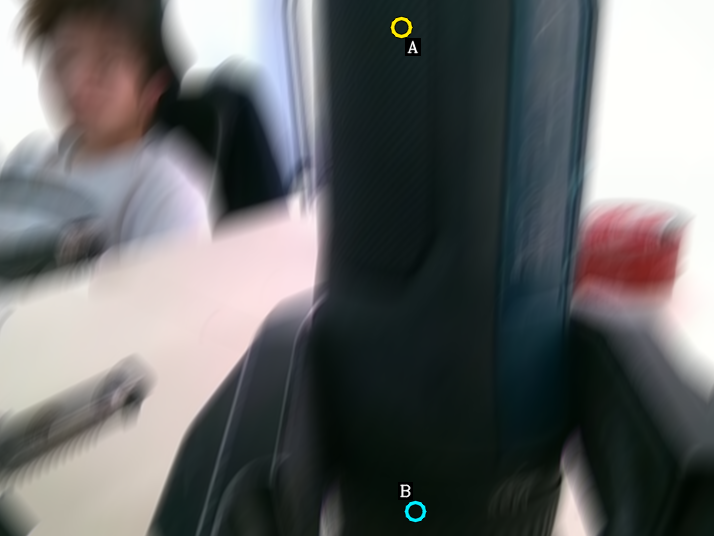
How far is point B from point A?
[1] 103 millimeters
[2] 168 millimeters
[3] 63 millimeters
[3] 63 millimeters
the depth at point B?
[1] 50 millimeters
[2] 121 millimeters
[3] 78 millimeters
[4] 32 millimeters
[3] 78 millimeters
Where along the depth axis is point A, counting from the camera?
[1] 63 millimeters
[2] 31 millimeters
[1] 63 millimeters
